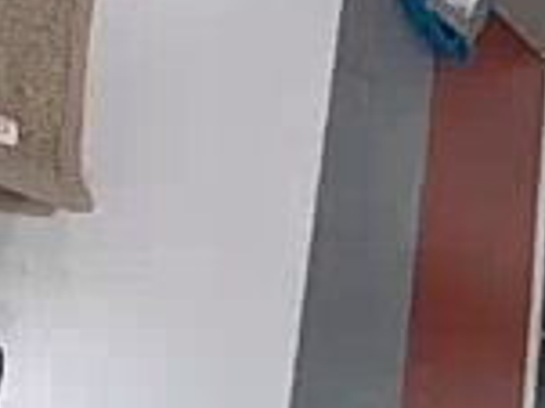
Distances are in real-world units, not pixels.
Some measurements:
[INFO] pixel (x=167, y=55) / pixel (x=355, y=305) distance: 1.64 meters.
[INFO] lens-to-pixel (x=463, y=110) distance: 2.39 meters.
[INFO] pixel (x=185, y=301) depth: 0.35 meters.
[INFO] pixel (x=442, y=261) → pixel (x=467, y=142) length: 0.40 meters.
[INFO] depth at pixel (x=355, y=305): 1.93 meters.
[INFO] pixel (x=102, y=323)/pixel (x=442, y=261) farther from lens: Pixel (x=442, y=261).
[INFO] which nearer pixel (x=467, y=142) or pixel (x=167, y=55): Pixel (x=167, y=55).
